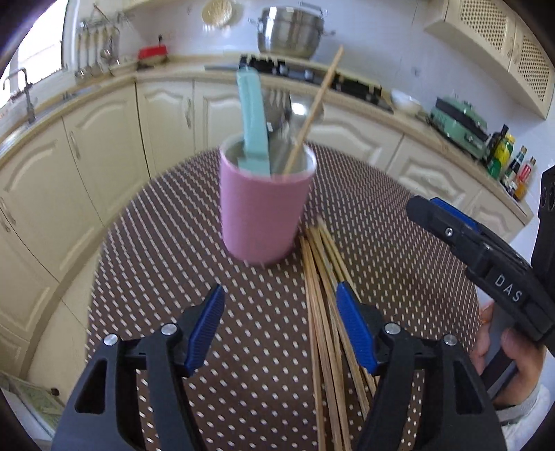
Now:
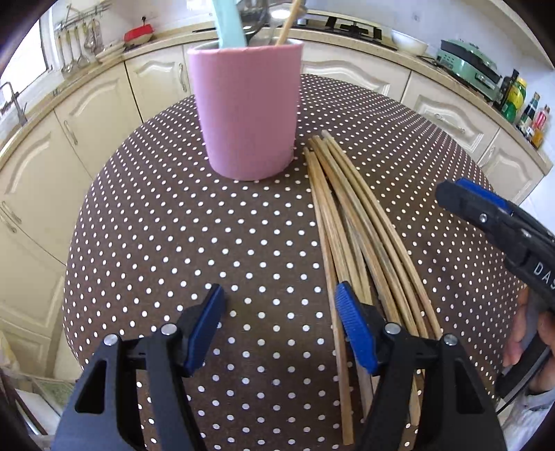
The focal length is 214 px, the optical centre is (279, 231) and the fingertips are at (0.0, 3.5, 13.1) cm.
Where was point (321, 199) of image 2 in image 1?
[311, 287]
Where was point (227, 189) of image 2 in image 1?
[239, 270]
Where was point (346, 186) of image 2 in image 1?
[330, 276]
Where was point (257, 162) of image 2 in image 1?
[263, 251]
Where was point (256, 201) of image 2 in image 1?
[262, 283]
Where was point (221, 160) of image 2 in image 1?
[234, 244]
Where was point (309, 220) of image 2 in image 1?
[301, 303]
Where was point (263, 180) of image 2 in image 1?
[268, 266]
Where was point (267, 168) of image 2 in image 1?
[271, 255]
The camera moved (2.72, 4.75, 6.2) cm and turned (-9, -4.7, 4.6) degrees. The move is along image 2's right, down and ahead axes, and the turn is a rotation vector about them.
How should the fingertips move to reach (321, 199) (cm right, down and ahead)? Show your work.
Match in image 1: (311, 287)
Lens distortion: too large to triangulate
Depth ≈ 15.5 cm
Right of the camera = (x − centre x) × depth ÷ focal length = (321 − 279) × 15.5 ÷ 214 = 3.0 cm
Down from the camera = (y − centre y) × depth ÷ focal length = (199 − 231) × 15.5 ÷ 214 = -2.3 cm
From the fingertips = (right, down, depth) − fingertips = (3.0, -2.3, 15.5) − (0.0, 3.5, 13.1) = (3.0, -5.8, 2.4) cm
Is that point where the fingertips would close? no
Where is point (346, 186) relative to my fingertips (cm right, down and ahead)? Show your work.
Match in image 1: (330, 276)
Lens distortion: too large to triangulate
Depth ≈ 16.0 cm
Right of the camera ≈ 5.2 cm
Down from the camera ≈ -3.5 cm
From the fingertips = (right, down, depth) − fingertips = (5.2, -3.5, 16.0) − (0.0, 3.5, 13.1) = (5.2, -7.0, 2.9) cm
Is that point where the fingertips would close? no
